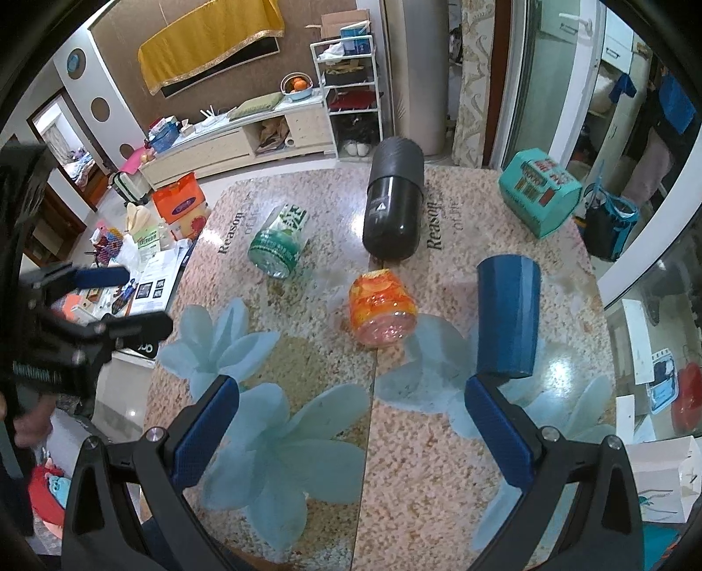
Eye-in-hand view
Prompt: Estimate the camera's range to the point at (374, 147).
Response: approx. 62 inches

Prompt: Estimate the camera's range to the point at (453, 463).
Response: approx. 9 inches

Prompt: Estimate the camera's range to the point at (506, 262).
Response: approx. 9 inches

